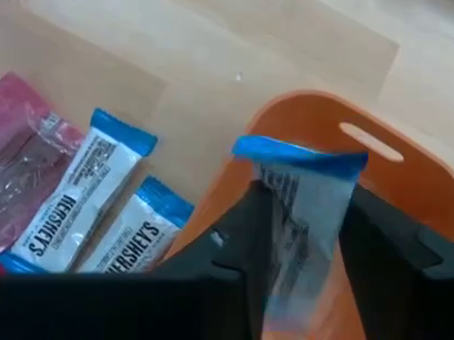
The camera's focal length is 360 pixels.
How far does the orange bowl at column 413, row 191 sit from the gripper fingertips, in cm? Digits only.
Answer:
8.4
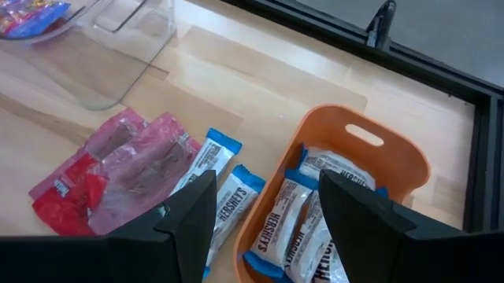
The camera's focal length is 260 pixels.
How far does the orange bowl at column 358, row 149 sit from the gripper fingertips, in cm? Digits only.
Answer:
14.7
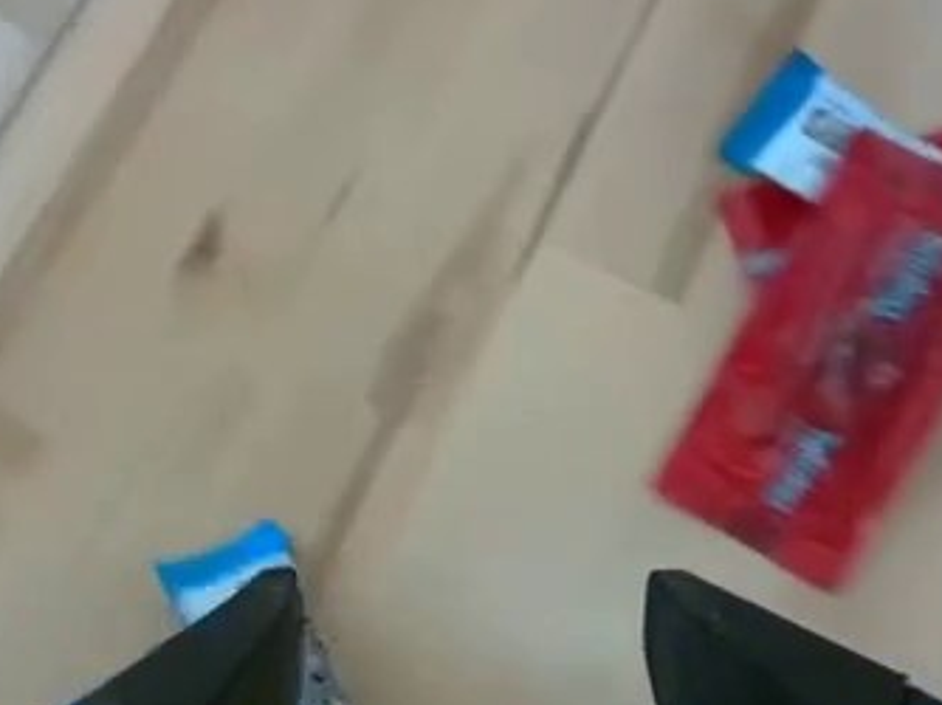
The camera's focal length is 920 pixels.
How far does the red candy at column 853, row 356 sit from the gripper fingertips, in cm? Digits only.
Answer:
17.0
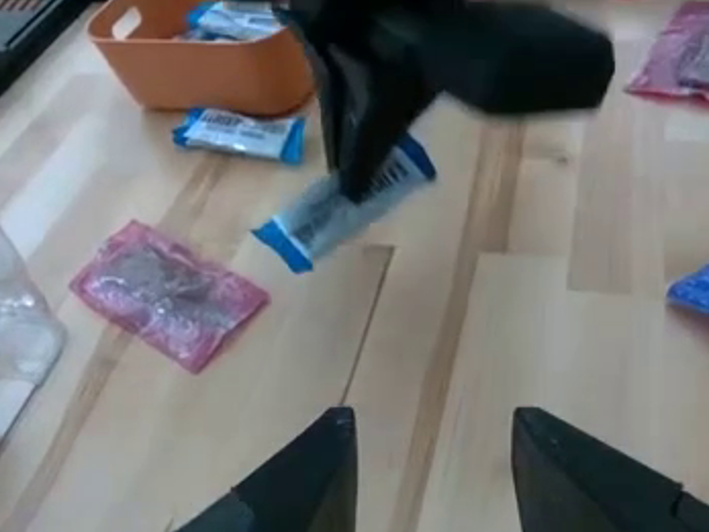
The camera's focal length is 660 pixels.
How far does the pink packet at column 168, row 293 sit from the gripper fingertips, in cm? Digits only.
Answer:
27.1
